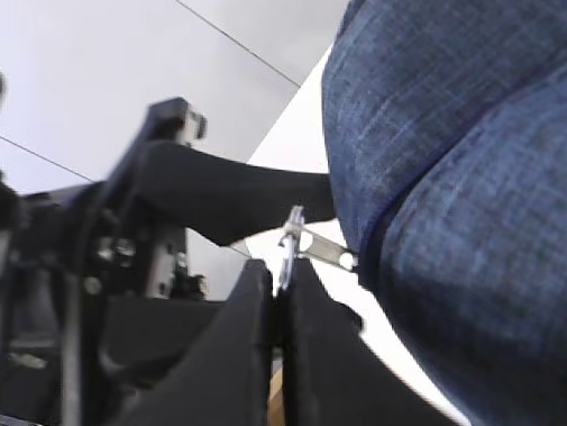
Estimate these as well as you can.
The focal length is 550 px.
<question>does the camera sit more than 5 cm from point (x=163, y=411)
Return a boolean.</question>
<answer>true</answer>
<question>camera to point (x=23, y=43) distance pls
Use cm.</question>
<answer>101.9</answer>
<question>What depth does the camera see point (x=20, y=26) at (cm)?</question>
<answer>100.2</answer>
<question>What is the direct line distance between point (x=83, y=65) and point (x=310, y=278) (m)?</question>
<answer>1.081</answer>
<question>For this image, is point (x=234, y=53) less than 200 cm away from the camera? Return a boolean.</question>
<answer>true</answer>
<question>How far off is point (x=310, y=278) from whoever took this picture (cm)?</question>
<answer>10.6</answer>
